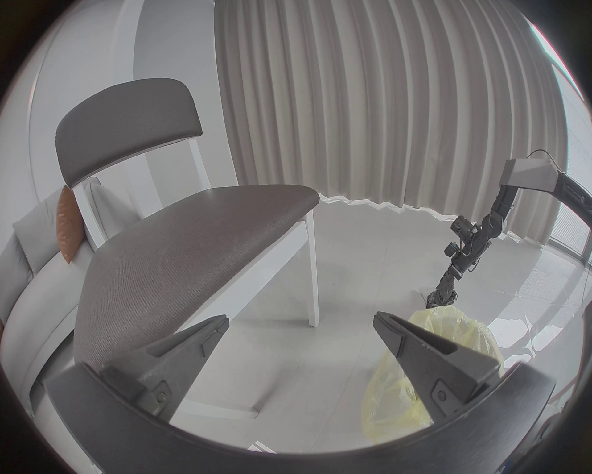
> What depth does the camera see pixel (313, 179) at? Roughly is fine.
Around 1431 millimetres
> distance camera pixel (404, 147)
Roughly is fine.
Around 870 millimetres
> From pixel (404, 147), how far is pixel (313, 179)? Roughly is fine.
Around 806 millimetres
